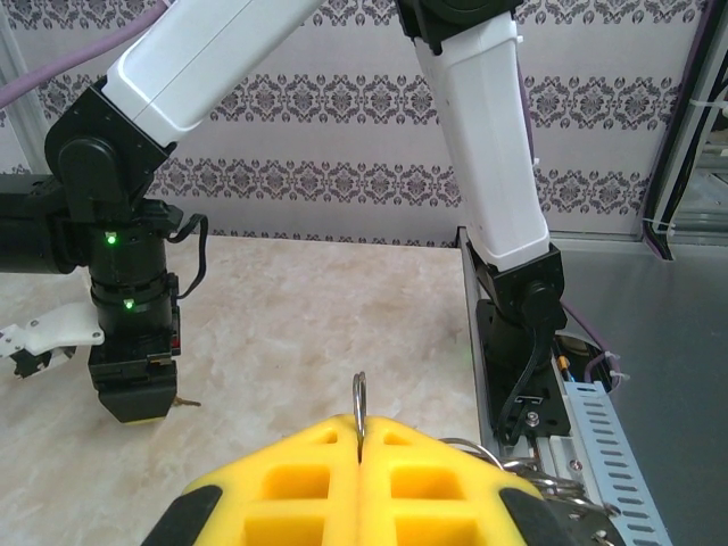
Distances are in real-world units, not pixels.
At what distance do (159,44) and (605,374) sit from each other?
19.33 inches

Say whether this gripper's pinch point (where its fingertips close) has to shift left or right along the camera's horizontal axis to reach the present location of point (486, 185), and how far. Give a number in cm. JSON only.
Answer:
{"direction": "right", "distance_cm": 9.9}

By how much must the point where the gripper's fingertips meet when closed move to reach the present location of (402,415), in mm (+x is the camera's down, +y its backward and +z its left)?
(99, -334, -43)

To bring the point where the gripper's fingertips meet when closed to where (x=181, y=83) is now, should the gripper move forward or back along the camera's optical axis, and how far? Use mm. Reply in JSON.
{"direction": "forward", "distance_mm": 174}

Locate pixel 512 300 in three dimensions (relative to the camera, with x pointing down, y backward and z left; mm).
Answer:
(21, -399, -139)

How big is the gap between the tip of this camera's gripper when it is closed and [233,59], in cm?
25.3

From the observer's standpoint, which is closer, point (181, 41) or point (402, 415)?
point (181, 41)

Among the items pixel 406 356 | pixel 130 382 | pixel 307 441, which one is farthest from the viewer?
pixel 406 356

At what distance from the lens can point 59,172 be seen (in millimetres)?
277

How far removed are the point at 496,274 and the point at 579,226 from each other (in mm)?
420

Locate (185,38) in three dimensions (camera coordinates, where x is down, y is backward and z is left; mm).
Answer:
(-139, -257, 99)

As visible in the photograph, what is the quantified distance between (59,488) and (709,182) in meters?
1.154

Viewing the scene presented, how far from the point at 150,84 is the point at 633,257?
0.670 meters

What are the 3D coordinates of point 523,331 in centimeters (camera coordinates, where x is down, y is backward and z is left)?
(5.2, -42.1, -15.8)

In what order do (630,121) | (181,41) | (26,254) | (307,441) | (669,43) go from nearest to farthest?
1. (307,441)
2. (181,41)
3. (26,254)
4. (669,43)
5. (630,121)

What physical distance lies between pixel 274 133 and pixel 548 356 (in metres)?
0.521

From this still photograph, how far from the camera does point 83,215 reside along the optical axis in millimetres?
291

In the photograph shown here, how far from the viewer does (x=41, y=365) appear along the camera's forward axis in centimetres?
35.8

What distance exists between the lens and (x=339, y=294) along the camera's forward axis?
23.63 inches

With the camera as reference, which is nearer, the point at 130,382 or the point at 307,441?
the point at 307,441

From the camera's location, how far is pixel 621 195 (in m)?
0.686

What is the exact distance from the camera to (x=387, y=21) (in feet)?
1.987

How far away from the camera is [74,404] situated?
1.460 ft

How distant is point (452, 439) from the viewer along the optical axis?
1.322ft

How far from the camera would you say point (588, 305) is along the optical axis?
0.566 metres

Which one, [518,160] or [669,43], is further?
[669,43]

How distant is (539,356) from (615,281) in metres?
0.267
